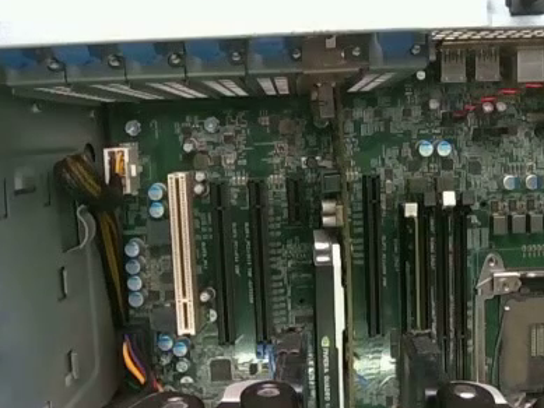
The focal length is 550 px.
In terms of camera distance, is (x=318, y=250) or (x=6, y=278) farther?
(x=318, y=250)

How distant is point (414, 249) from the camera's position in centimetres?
27.2

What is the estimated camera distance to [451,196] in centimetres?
27.6

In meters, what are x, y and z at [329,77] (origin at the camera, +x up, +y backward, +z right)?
(0.047, -0.203, 0.022)

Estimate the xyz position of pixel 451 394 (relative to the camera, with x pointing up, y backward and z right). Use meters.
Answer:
(-0.037, -0.105, 0.035)

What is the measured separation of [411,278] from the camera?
296 millimetres

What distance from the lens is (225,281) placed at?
0.992ft

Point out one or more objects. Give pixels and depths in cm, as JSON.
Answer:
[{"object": "motherboard", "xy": [437, 206], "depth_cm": 28.8}, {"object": "gpu", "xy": [327, 326], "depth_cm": 23.5}]

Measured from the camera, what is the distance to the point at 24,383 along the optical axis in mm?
214

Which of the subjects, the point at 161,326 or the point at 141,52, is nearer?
the point at 141,52

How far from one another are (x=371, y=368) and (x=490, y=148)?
13.9 centimetres

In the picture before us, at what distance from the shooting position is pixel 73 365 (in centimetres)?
25.7

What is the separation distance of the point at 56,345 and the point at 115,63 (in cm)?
12.7

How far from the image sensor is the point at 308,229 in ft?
0.988

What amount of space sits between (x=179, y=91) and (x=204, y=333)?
139mm

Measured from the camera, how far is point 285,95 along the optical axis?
11.50 inches

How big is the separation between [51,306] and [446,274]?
0.644 feet

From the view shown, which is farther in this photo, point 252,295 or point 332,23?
point 252,295
